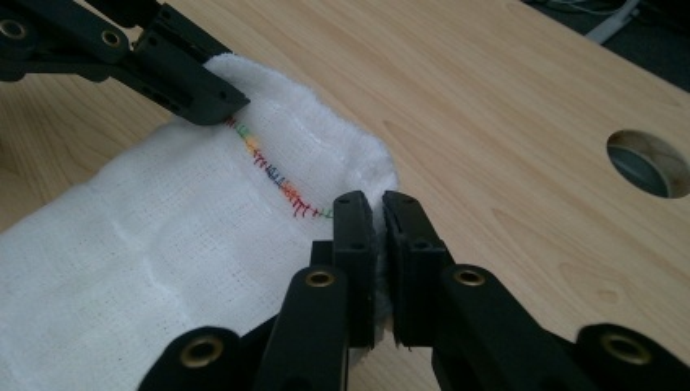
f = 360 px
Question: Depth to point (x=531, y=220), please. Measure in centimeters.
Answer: Roughly 17.8 centimeters

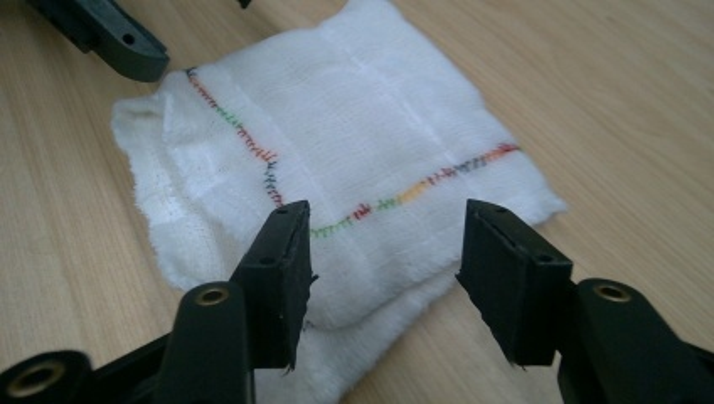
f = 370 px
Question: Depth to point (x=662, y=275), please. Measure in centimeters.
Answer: Roughly 15.4 centimeters

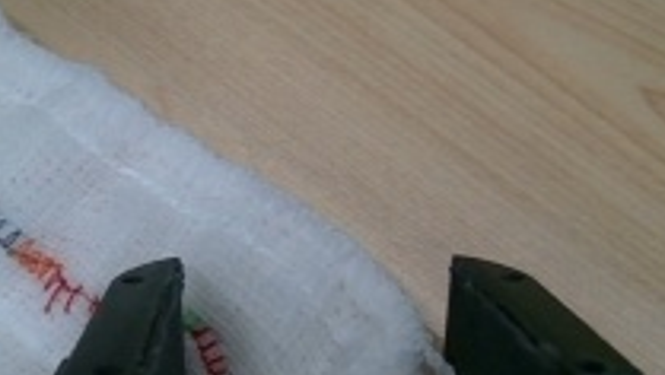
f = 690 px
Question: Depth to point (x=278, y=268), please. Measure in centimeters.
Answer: Roughly 9.2 centimeters

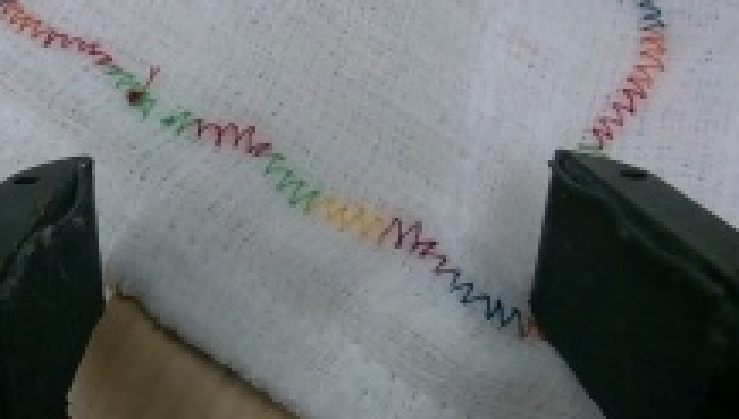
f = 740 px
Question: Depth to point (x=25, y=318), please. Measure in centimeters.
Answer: Roughly 6.9 centimeters

